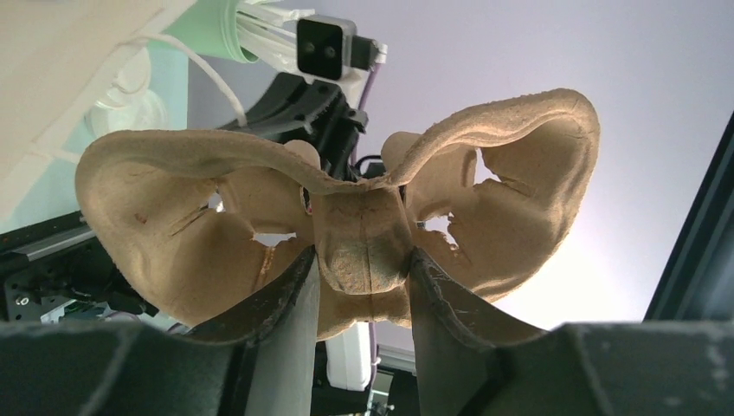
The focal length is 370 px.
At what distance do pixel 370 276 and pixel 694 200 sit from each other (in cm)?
79.3

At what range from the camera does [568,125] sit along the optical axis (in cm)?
13.3

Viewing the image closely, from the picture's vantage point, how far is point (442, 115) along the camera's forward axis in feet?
2.265

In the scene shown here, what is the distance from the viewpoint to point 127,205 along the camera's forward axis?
13.2 centimetres

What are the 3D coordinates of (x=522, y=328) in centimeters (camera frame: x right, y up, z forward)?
(2.8, -2.2, 6.9)

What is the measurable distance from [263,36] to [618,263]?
0.747 metres

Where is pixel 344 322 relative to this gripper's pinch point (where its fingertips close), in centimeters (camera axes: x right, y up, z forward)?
(-0.9, -2.8, 0.2)

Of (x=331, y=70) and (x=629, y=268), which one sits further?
(x=629, y=268)

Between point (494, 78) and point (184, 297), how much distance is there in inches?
25.51

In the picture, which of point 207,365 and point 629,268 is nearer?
point 207,365

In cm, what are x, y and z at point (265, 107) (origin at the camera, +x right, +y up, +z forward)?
(-6.9, 6.8, 24.6)

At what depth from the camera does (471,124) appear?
12.3cm

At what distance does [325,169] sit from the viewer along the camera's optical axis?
26.4cm

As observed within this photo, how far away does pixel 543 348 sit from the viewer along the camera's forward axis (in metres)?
0.038

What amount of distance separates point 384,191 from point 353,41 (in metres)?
0.193

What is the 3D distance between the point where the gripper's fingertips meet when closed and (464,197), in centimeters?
5.1

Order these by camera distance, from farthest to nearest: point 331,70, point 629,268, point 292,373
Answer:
point 629,268 → point 331,70 → point 292,373

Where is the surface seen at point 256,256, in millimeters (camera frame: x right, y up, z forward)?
(-50, -21, 165)

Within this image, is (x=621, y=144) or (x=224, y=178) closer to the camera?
(x=224, y=178)

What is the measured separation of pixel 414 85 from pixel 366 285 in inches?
23.94

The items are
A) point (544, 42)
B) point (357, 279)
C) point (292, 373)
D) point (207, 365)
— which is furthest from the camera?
point (544, 42)

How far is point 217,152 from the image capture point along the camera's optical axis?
4.80 inches

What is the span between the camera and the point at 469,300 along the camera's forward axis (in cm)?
8.9

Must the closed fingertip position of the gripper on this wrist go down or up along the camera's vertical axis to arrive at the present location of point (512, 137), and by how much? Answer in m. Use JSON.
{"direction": "up", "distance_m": 0.044}

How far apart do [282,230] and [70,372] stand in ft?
0.441

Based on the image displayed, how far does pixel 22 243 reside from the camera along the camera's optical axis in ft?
1.398

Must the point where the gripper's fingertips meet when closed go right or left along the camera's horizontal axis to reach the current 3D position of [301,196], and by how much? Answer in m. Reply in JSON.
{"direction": "left", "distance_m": 0.026}
